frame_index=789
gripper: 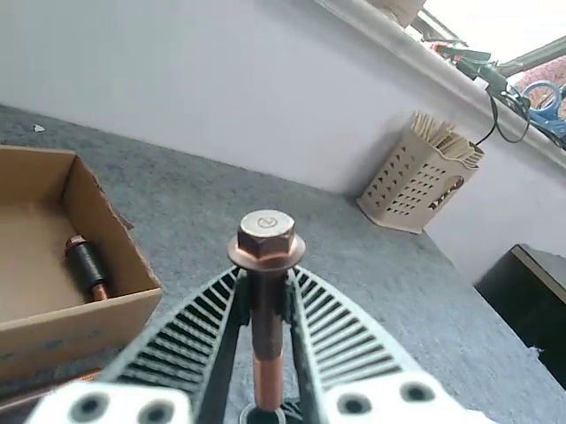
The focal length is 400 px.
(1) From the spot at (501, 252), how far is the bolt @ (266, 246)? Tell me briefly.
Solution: Best guess: 122.9cm.
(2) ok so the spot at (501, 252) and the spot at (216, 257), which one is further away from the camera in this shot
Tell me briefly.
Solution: Looks like the spot at (501, 252).
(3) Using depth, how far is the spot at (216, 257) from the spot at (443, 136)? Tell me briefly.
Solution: It comes to 51.7cm.
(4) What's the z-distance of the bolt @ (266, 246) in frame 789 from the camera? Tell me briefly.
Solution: About 11.1cm.
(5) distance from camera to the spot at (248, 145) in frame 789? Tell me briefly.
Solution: It's roughly 57.1cm from the lens.
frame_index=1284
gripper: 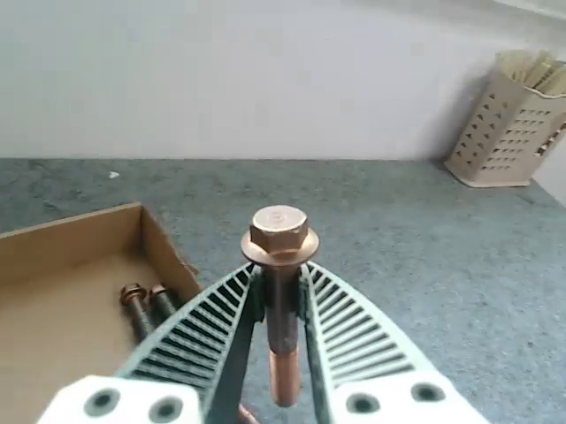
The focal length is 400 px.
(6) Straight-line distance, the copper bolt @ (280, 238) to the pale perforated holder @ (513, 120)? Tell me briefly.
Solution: I'd say 57.0cm.
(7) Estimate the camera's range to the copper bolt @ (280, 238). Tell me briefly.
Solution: Approximately 11.2cm.
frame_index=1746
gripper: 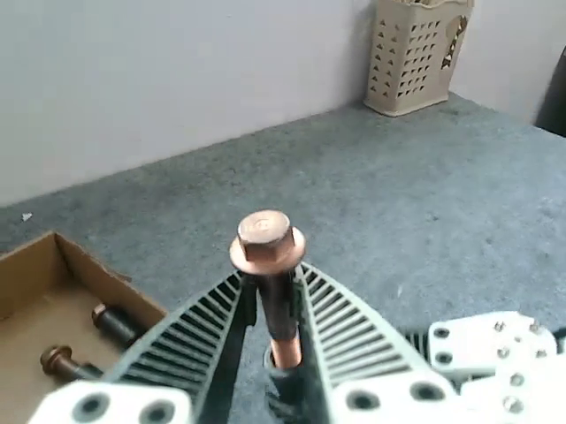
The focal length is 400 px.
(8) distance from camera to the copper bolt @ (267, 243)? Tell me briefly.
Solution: Close to 11.3cm.
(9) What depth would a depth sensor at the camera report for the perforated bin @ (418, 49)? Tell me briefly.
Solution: Its depth is about 56.0cm.
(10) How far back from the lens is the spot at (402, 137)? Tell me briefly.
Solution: About 55.4cm.
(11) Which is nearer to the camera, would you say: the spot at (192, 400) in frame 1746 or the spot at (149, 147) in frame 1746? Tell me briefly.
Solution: The spot at (192, 400) in frame 1746.
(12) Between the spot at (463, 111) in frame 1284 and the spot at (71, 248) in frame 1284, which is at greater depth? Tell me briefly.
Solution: The spot at (463, 111) in frame 1284, by depth.
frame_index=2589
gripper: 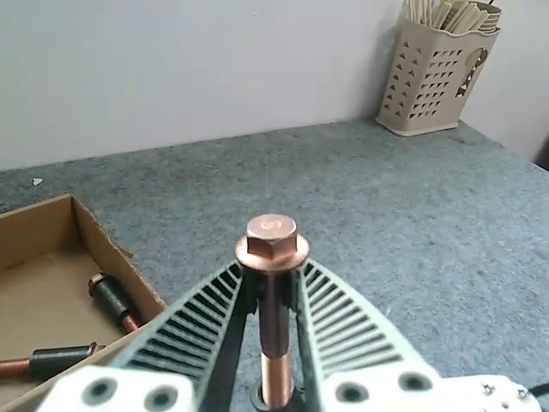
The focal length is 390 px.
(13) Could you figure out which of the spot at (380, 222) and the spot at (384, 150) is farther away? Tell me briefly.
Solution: The spot at (384, 150) lies farther out.
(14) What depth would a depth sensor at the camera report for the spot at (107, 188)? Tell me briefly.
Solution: 41.0cm or so.
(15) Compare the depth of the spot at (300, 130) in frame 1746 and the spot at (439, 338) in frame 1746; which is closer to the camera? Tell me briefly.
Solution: The closer one is the spot at (439, 338) in frame 1746.
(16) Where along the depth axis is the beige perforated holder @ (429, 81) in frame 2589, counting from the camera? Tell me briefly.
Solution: Its depth is about 58.8cm.
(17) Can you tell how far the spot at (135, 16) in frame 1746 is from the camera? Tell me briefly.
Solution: 39.8cm or so.
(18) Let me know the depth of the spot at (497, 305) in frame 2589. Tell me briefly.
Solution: Estimated at 36.5cm.
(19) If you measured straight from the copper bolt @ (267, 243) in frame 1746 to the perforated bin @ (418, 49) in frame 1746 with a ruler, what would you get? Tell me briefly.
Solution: Somewhere around 54.0cm.
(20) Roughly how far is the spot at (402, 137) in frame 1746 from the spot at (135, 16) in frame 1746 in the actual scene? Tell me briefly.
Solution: Roughly 36.2cm.
